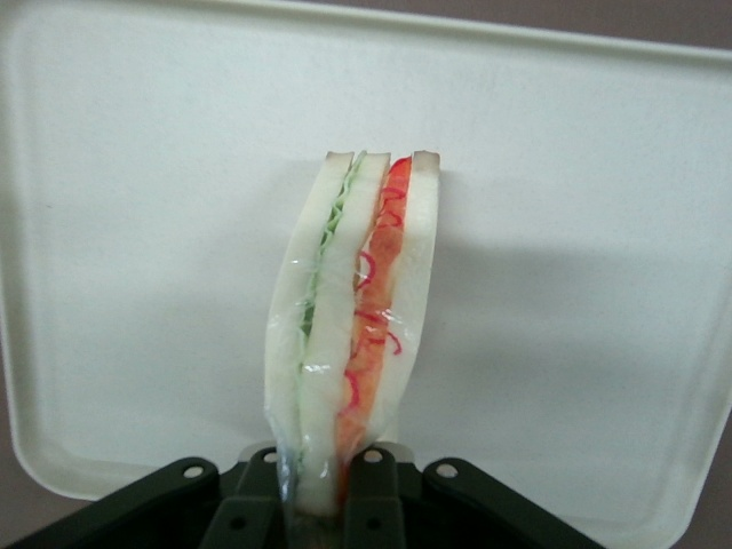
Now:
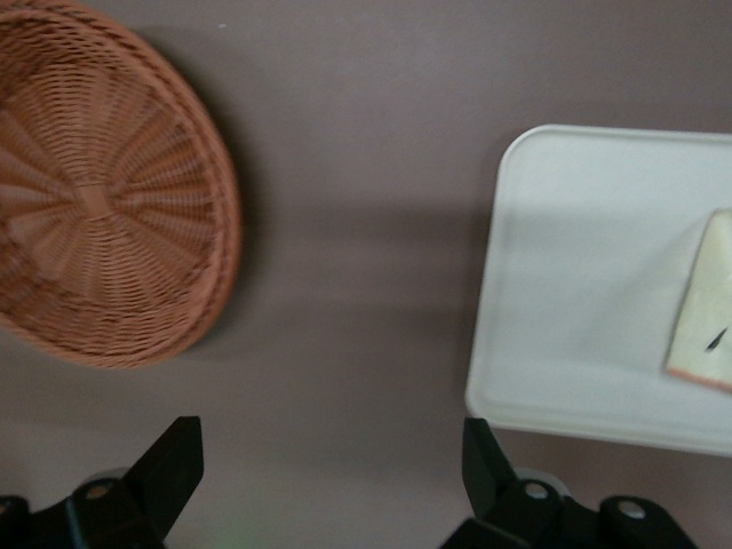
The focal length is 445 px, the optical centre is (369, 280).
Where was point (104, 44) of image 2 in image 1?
out of view
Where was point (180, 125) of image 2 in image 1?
out of view
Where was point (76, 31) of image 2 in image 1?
out of view
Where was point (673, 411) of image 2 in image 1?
hidden
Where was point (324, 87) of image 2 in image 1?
out of view
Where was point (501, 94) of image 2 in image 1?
out of view
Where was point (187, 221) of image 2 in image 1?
out of view
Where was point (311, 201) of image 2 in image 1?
out of view
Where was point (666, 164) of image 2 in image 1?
[252, 70]
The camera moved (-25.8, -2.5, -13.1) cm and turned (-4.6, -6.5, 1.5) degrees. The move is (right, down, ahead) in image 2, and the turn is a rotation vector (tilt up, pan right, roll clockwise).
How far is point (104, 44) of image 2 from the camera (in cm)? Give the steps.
Same point in image 1: out of view, so can't triangulate
Depth: about 31.2 cm
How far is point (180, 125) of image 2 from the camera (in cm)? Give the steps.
Same point in image 1: out of view, so can't triangulate
Depth: about 35.8 cm
